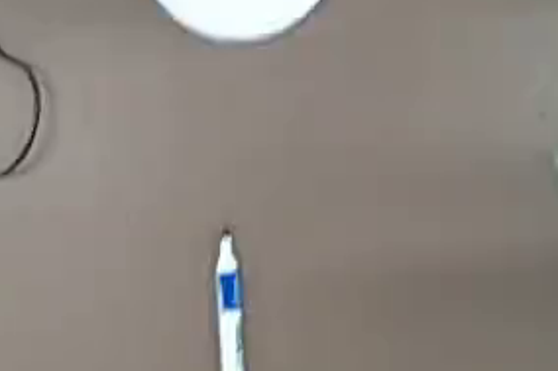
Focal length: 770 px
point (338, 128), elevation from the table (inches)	0.0
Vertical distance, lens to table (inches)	21.5
